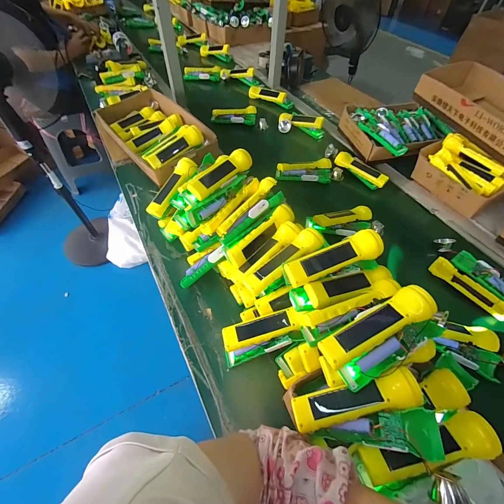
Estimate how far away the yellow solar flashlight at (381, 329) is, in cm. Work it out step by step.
Endpoints: (322, 355), (430, 295)
Real size ≈ 17.2 cm
Size in the image = √((430 − 322)² + (355 − 295)²) = 124 px
Focal length ≈ 260 px
Distance from the camera = focal length × real size ÷ size in the image = 260 × 17.2 ÷ 124 = 36.1 cm
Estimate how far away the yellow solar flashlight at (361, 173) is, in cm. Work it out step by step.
Endpoints: (336, 156), (384, 185)
Real size ≈ 17.4 cm
Size in the image = √((384 − 336)² + (185 − 156)²) = 56 px
Distance from the camera = focal length × real size ÷ size in the image = 260 × 17.4 ÷ 56 = 80.8 cm
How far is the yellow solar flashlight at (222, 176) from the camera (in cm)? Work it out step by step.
Endpoints: (189, 192), (248, 152)
Real size ≈ 15.8 cm
Size in the image = √((248 − 189)² + (192 − 152)²) = 71 px
Distance from the camera = focal length × real size ÷ size in the image = 260 × 15.8 ÷ 71 = 57.9 cm
